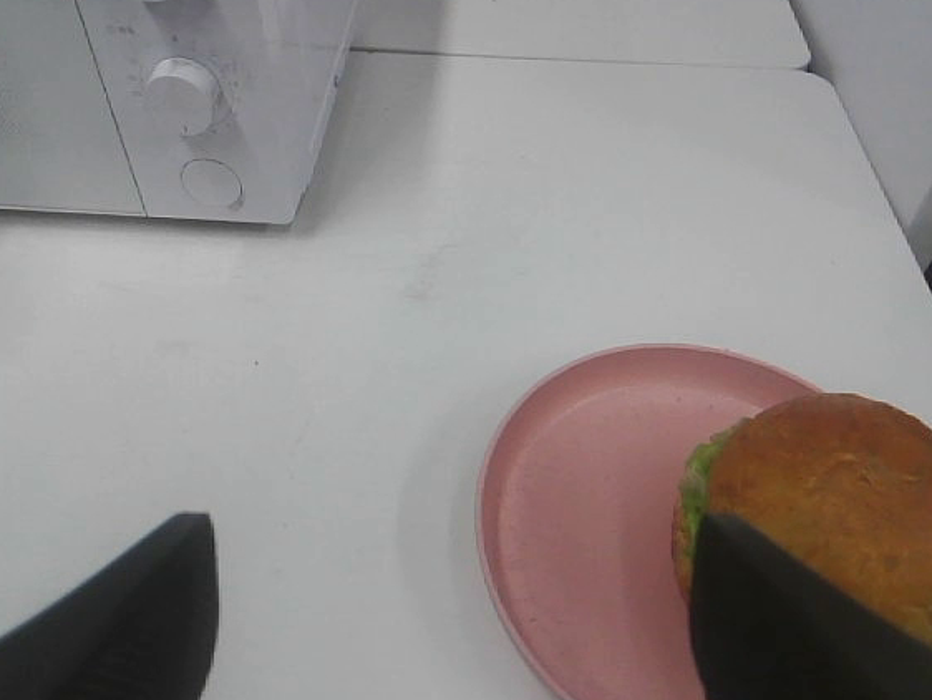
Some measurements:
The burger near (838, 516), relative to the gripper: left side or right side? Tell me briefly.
To bring the tool in line with the burger near (838, 516), nudge it right.
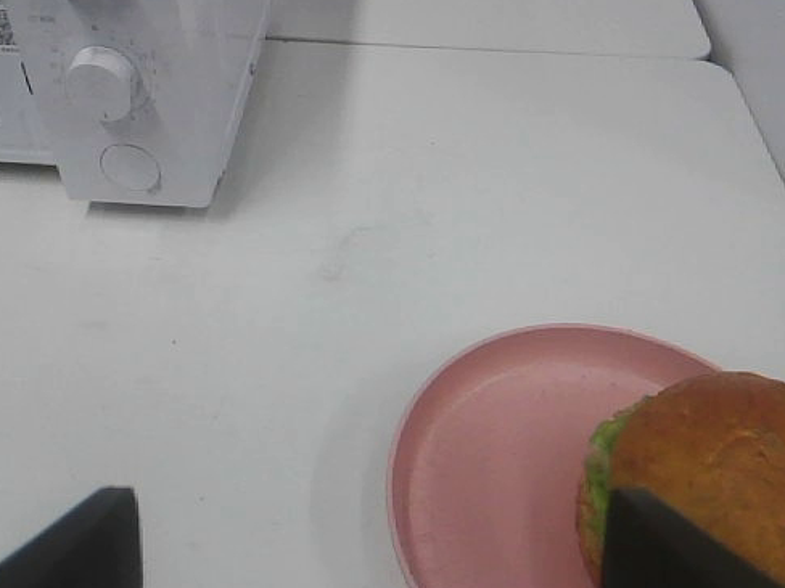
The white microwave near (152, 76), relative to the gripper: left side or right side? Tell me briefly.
To bring the tool in line with the white microwave near (152, 76), nudge it left.
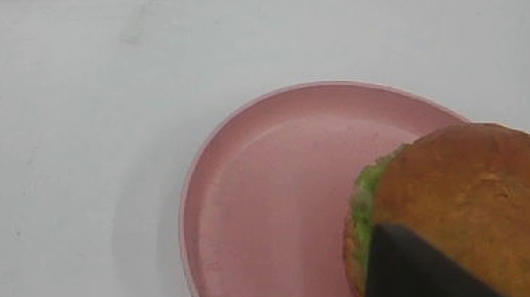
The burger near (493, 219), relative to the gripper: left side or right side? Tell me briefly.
To bring the tool in line with the burger near (493, 219), nudge it right.
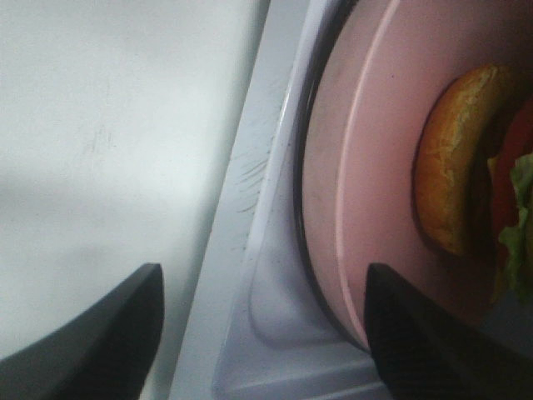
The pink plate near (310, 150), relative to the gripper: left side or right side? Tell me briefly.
To bring the tool in line with the pink plate near (310, 150), nudge it right.
